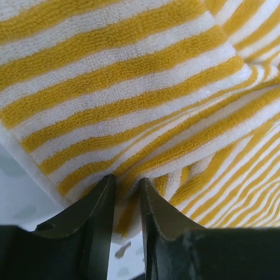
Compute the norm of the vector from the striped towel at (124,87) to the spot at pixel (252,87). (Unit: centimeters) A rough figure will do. Approx. 9 cm
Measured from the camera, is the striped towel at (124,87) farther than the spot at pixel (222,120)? No
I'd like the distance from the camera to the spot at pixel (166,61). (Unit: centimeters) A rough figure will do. Approx. 12 cm
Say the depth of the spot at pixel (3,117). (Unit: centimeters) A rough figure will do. Approx. 10 cm
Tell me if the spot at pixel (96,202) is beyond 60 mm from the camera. Yes
